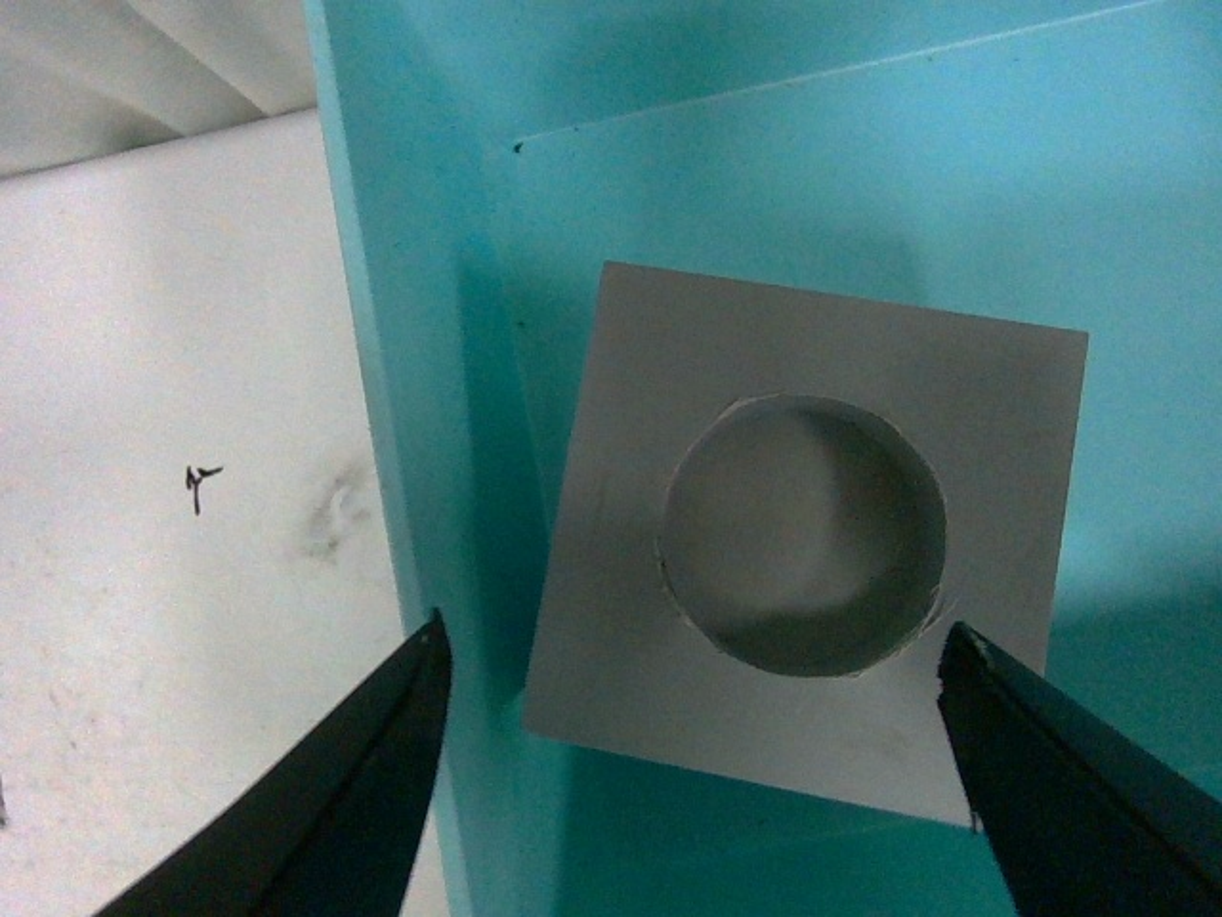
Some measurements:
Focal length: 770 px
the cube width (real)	86 millimetres
